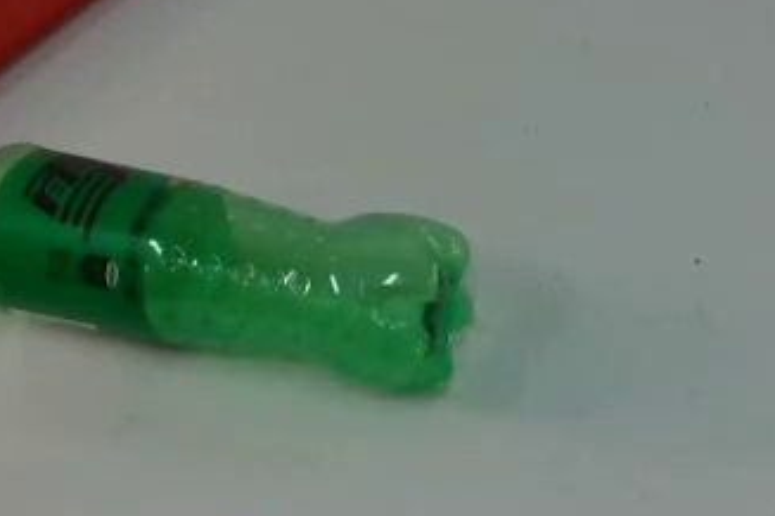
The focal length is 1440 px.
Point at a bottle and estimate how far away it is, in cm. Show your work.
Pixel: (152, 256)
Opposite edges: (124, 333), (158, 173)
Apparent span = sqrt((158 - 124)^2 + (333 - 173)^2) = 164 px
Real span: about 5.5 cm
Distance = focal length * real span / apparent span = 1440 * 5.5 / 164 = 48.3 cm
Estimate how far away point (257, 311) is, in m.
0.470
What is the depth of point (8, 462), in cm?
48.2
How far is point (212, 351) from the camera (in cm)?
50.9
